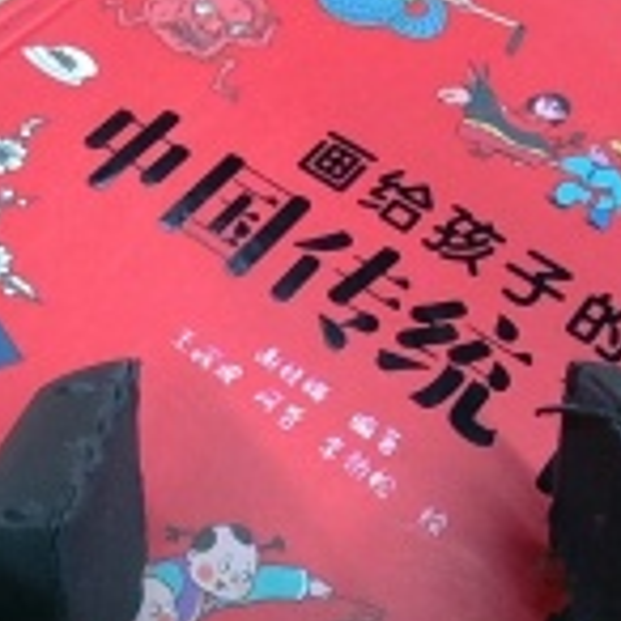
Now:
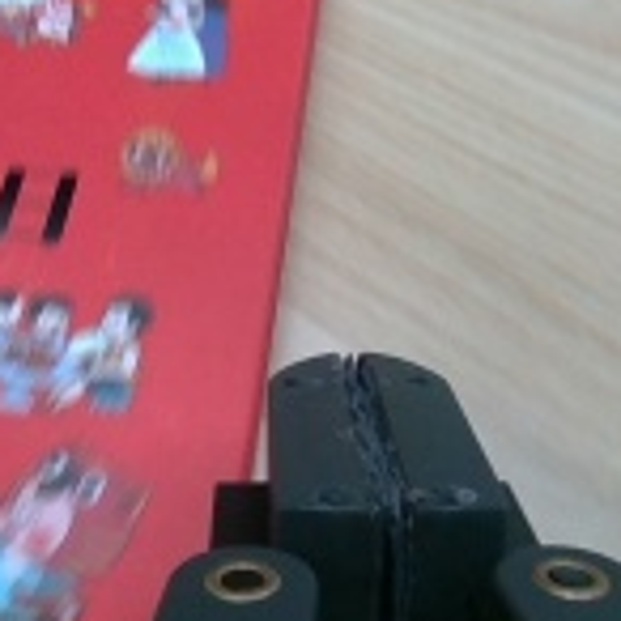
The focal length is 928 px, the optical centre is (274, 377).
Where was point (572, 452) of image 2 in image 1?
out of view
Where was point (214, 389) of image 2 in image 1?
out of view
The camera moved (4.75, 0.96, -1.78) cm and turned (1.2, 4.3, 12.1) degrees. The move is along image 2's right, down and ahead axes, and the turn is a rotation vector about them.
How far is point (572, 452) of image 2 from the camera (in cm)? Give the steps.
In image 1: out of view, so can't triangulate
Depth ≈ 13.9 cm
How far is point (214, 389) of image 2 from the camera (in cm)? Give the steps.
In image 1: out of view, so can't triangulate
Depth ≈ 13.2 cm
